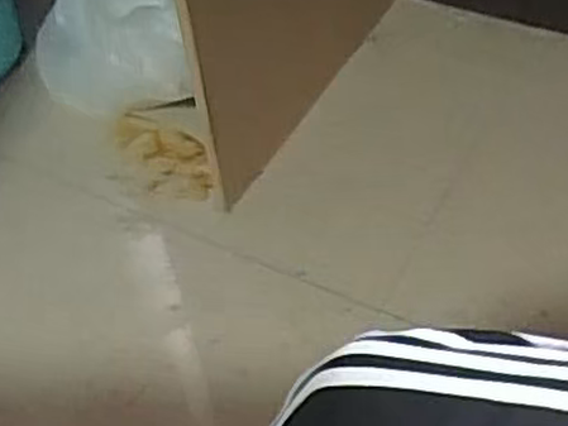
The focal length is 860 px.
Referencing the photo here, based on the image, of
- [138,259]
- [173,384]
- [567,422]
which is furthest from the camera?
[138,259]

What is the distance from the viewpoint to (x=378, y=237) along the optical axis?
3.495 ft

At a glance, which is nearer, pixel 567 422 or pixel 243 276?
pixel 567 422

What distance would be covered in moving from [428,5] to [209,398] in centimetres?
74.7

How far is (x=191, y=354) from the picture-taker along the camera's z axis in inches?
38.82

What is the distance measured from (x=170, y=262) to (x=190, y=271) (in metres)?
0.029

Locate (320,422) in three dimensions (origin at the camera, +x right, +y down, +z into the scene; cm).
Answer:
(1.7, 9.9, 40.8)

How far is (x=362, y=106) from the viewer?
1181mm

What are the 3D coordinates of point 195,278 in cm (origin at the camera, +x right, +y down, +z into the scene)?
(-10.7, 7.9, 104.3)

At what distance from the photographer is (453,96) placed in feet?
4.096

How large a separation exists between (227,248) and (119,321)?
0.159 metres

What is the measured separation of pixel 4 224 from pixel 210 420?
0.388 m

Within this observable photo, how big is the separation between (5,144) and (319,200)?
21.37 inches

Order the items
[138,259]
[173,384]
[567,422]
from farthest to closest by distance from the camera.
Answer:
[138,259] → [173,384] → [567,422]

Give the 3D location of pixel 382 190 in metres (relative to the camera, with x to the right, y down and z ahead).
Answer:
(0.127, -0.030, 1.107)

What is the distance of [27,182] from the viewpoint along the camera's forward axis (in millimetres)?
1168

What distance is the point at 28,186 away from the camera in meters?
1.163

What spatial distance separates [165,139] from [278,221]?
24.3cm

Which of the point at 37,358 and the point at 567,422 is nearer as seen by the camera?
the point at 567,422

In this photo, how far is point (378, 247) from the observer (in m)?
1.060

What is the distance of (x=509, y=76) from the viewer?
1.274 meters

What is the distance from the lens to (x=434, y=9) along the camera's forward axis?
53.63 inches
